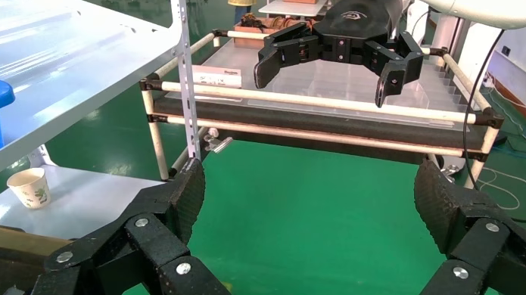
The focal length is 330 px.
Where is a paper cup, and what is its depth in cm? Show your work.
Pixel: (26, 182)
Edges: (24, 170), (33, 208)
Apparent span = √((33 − 24)² + (208 − 170)²) = 39 px
Real span ≈ 9.8 cm
Depth = focal length × real span ÷ apparent span = 330 × 9.8 ÷ 39 = 82.9 cm
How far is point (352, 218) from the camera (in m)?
0.66
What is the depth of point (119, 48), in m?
0.58
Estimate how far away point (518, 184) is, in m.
2.02
